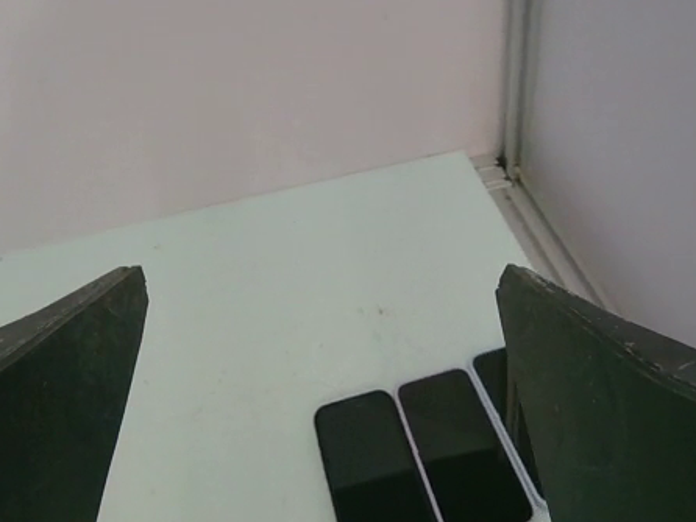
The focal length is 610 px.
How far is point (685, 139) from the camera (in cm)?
47.5
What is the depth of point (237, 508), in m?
0.51
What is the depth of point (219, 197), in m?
0.81
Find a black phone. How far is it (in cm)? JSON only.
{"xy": [386, 519], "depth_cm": 48.0}
